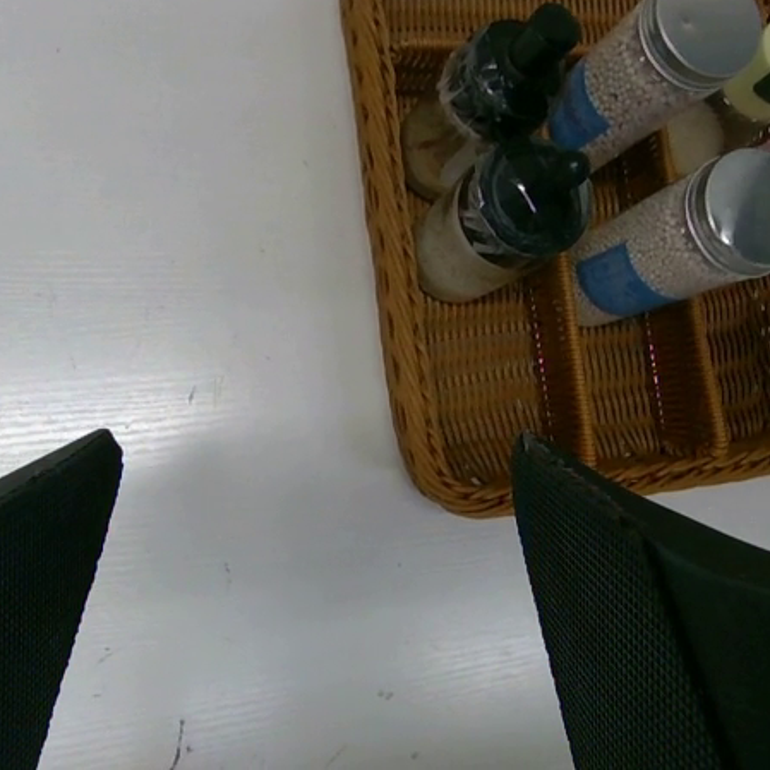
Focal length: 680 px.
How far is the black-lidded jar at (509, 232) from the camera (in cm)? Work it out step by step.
True size ≈ 5.7 cm
Endpoints: (471, 169), (532, 269)
Apparent size = √((532 - 471)² + (269 - 169)²) = 117 px
Distance from the camera = focal length · true size / apparent size = 680 · 5.7 / 117 = 33.1 cm
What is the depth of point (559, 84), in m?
0.333
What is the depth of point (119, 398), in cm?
38.4
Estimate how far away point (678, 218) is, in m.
0.320
